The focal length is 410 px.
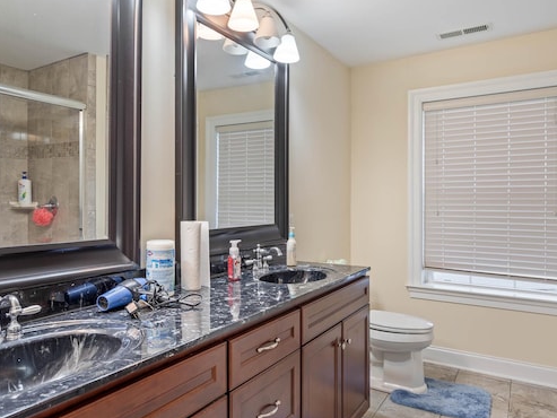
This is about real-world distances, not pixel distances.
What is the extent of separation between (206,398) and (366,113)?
9.54ft

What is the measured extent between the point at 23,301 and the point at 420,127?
297 centimetres

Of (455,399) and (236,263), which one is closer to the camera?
(236,263)

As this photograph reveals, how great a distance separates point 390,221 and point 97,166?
2520 millimetres

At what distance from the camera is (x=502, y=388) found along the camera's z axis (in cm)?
278

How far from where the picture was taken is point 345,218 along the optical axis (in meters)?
3.45

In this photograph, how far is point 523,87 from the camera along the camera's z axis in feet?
9.61

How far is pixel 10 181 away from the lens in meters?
1.16

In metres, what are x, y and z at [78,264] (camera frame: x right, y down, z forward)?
(-0.64, 0.18, 1.30)

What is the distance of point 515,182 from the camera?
9.81 ft

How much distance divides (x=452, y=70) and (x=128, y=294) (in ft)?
9.50

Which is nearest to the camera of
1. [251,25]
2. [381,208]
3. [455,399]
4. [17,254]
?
[17,254]

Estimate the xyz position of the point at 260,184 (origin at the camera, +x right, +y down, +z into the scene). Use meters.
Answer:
(-0.10, -0.13, 2.31)

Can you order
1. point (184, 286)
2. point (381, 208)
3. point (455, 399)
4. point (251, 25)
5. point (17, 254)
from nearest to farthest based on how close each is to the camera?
point (17, 254)
point (184, 286)
point (251, 25)
point (455, 399)
point (381, 208)

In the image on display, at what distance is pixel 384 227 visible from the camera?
11.2 feet

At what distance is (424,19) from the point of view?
8.74ft

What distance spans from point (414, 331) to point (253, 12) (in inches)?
78.4

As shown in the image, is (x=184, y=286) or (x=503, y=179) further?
(x=503, y=179)

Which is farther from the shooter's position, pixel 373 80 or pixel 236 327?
pixel 373 80

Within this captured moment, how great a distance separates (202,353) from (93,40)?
3.63ft

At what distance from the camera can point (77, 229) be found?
1.33 m

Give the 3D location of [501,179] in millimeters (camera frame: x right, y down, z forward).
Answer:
(1584, -212, 3035)

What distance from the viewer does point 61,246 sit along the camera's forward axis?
127 cm
